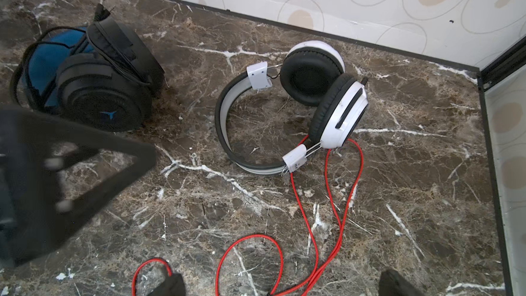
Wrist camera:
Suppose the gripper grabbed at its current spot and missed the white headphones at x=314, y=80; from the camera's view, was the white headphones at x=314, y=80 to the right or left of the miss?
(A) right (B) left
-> A
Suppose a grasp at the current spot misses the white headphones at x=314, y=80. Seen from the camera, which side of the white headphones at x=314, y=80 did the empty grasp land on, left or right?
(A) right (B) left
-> B
